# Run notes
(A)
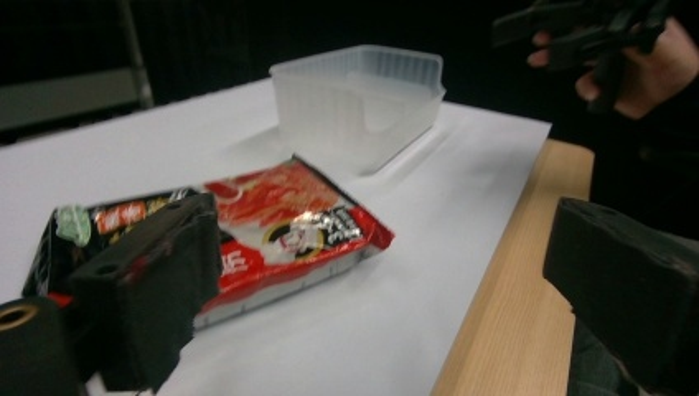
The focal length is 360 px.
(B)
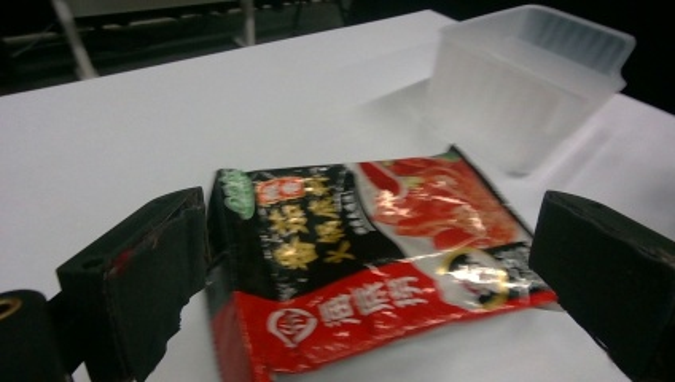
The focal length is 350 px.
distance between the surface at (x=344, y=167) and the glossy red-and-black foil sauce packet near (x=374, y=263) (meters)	0.088
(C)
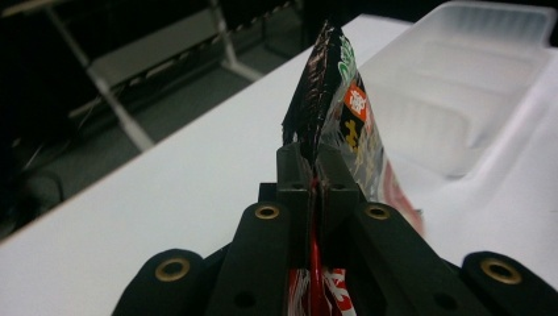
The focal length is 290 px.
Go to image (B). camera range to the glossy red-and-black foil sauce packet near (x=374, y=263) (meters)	0.206
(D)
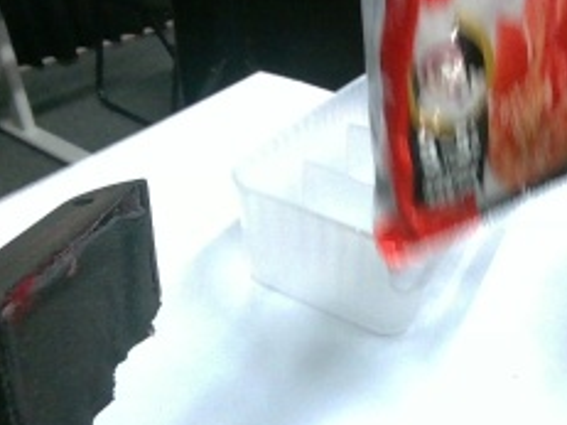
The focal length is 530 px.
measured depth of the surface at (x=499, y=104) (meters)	0.190
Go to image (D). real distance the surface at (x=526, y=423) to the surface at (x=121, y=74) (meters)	2.363
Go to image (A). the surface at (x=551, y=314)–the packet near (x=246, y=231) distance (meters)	0.227
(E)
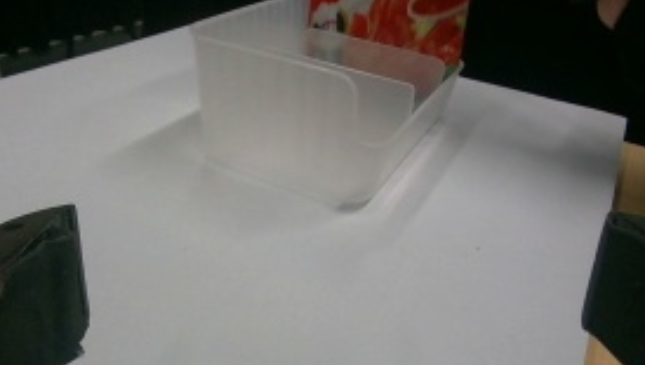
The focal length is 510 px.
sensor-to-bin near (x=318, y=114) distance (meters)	0.302
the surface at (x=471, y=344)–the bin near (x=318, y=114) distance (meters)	0.150
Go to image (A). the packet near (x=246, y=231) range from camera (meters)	0.243
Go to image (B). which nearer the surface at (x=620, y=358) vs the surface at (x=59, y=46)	surface at (x=620, y=358)
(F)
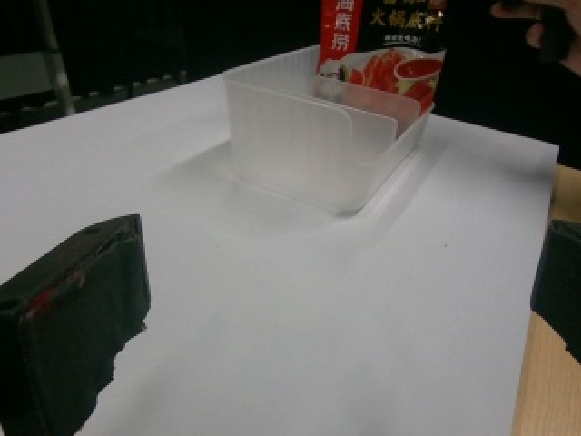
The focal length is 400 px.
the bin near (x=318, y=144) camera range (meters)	0.301
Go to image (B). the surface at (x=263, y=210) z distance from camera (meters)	0.231
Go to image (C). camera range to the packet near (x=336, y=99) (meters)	0.124
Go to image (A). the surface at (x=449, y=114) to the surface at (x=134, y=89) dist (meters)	1.716
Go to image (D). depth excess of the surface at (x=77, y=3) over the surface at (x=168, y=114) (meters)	0.334
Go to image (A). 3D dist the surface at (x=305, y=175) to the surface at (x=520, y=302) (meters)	0.195
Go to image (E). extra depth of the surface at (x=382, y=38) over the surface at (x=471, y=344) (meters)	0.215
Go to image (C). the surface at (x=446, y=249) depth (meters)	0.258
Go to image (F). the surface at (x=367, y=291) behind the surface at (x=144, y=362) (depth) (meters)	0.053
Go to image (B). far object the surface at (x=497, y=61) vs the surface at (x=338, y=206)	surface at (x=497, y=61)
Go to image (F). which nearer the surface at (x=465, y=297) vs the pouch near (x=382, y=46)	surface at (x=465, y=297)
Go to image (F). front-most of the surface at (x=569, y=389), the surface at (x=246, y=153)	surface at (x=569, y=389)
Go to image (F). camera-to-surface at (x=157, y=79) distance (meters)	2.644
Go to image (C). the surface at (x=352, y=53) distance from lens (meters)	0.140
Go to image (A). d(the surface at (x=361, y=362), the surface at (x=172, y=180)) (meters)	0.267
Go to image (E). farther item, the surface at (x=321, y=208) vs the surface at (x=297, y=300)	surface at (x=321, y=208)
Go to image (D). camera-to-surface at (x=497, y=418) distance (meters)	0.307
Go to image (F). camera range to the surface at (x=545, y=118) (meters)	0.546
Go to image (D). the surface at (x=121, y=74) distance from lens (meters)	2.394
